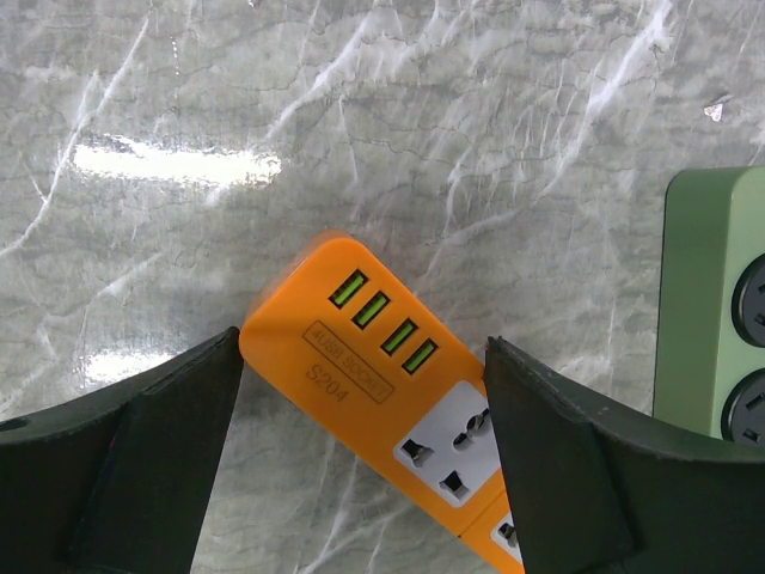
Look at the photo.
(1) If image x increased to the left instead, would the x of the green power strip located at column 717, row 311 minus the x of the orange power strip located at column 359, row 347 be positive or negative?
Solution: negative
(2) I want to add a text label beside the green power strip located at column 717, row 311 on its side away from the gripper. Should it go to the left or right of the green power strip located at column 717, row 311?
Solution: right
